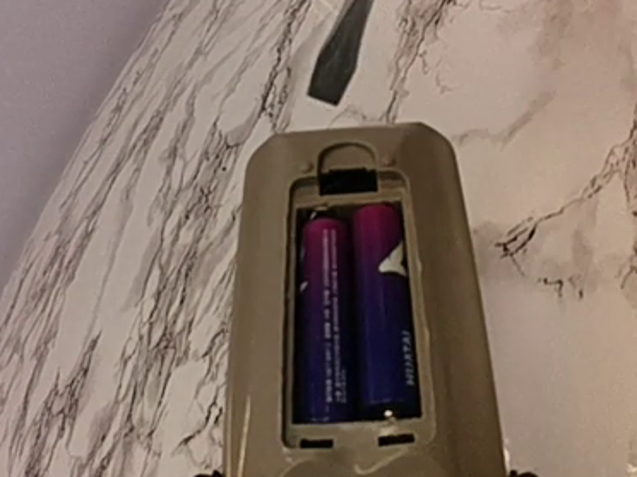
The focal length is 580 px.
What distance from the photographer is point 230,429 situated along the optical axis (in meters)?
0.10

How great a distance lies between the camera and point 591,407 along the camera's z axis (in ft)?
0.40

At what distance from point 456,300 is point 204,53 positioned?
0.40 m

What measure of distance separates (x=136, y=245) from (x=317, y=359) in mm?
282

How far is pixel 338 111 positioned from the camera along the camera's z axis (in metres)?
0.26

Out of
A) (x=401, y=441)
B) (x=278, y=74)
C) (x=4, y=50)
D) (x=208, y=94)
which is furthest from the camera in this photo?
(x=4, y=50)

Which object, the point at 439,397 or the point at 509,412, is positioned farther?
the point at 509,412

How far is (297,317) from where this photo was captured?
105 millimetres

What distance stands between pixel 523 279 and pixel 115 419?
0.22 meters

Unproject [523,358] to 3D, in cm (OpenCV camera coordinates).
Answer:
(5.3, 3.2, 14.2)

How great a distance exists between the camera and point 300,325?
0.10m

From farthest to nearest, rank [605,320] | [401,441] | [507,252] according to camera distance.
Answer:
[507,252]
[605,320]
[401,441]

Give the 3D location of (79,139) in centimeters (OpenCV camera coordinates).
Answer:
(-29.2, -11.7, 65.8)

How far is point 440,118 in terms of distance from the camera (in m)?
0.21

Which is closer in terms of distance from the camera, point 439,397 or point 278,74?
point 439,397

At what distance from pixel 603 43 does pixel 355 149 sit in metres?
0.11

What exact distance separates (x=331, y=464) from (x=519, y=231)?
0.336 feet

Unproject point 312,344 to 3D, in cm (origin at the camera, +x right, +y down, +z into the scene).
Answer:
(-0.1, 1.8, 10.0)

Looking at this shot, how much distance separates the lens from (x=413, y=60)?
9.48 inches

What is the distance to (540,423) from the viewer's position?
0.13 m

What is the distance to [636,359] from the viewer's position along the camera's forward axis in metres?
0.12

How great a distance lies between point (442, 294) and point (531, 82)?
116 mm

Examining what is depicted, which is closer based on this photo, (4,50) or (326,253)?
(326,253)
